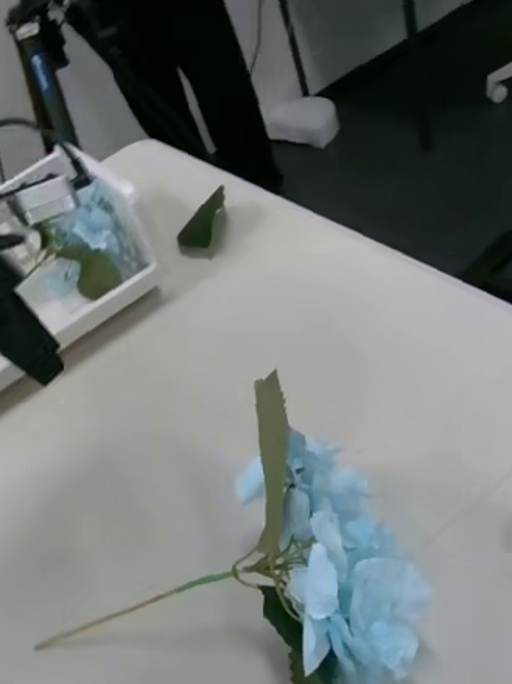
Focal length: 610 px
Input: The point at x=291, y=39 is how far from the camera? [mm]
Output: 2557 mm
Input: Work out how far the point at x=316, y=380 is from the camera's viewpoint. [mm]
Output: 546 mm
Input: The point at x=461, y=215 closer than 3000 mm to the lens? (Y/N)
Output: Y
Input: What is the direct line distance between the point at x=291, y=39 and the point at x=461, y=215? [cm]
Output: 116.4 cm
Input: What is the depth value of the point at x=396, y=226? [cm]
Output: 194.8 cm
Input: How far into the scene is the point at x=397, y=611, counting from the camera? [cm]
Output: 33.8 cm
